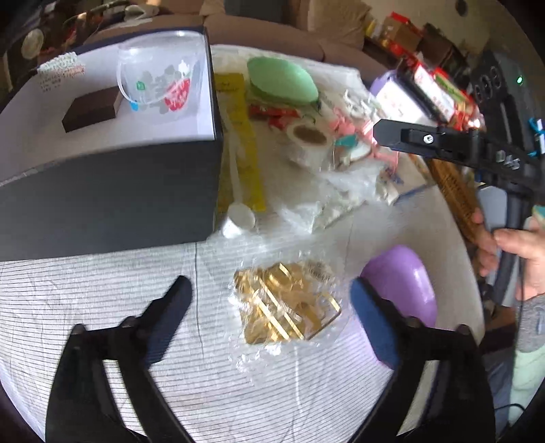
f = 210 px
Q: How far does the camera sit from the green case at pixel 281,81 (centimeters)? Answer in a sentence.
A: Seen from the camera, the green case at pixel 281,81 lies at a depth of 31.7 cm.
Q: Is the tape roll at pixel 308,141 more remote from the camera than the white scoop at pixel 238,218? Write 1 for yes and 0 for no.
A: 1
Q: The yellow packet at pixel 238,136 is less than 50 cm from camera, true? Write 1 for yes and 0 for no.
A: 1
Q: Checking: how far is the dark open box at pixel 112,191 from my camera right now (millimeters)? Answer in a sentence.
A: The dark open box at pixel 112,191 appears at a camera distance of 89 mm.
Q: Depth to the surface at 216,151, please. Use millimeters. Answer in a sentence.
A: The surface at 216,151 is at a depth of 93 mm.
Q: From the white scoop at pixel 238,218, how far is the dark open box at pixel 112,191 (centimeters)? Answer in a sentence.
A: From the white scoop at pixel 238,218 to the dark open box at pixel 112,191 it is 10.7 cm.
